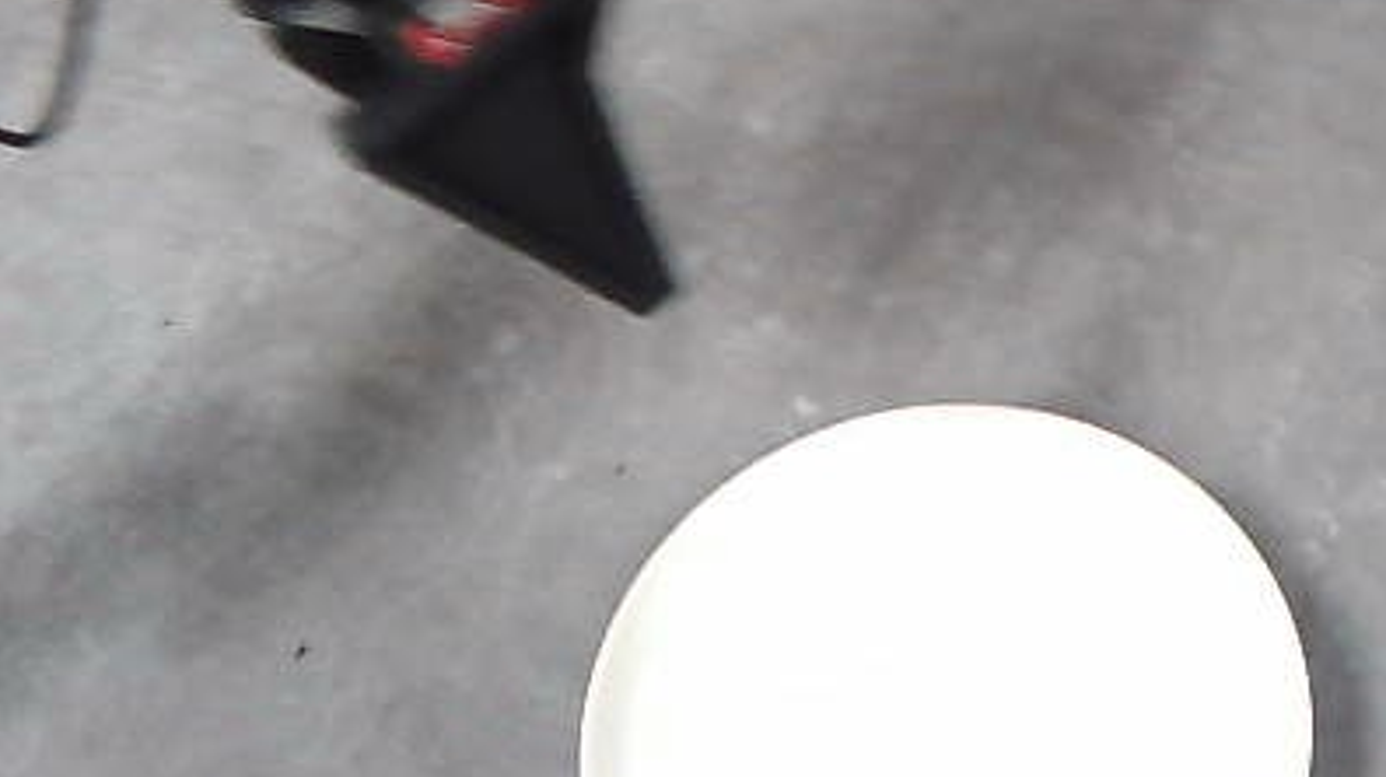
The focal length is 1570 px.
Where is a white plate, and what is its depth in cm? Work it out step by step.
Pixel: (946, 733)
Edge pixels: (582, 752), (1307, 752)
Size in pixels = 1307 − 582 = 725 px
Real size ≈ 20.2 cm
Depth = focal length × real size / size in pixels = 1570 × 20.2 / 725 = 43.7 cm
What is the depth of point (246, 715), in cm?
51.5
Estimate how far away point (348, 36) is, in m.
0.337
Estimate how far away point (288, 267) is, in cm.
62.6
